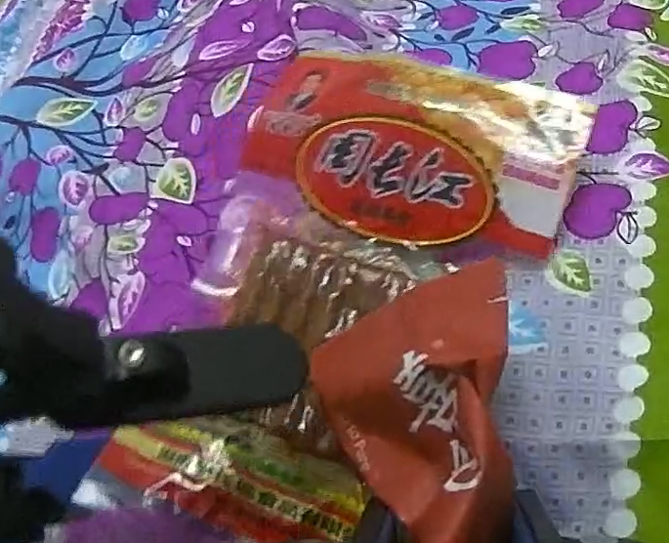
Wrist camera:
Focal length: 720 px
Tell me if the spot at pixel (256, 529) is nearer to the camera than 2.9 inches. (yes/no)

no

Tell me if the spot at pixel (156, 170) is nearer to the camera than 26 inches. (yes/no)

yes

Tell me if the spot at pixel (14, 0) is nearer to the camera than 43 inches. (yes/no)

yes

Tell me if the spot at pixel (345, 189) is nearer to the camera than 4 inches. (yes/no)

no

Tell me if the spot at pixel (566, 124) is nearer to the camera than 10 inches. (yes/no)

yes

Tell me if the spot at pixel (157, 179) is nearer to the camera than 18 inches. (yes/no)

yes

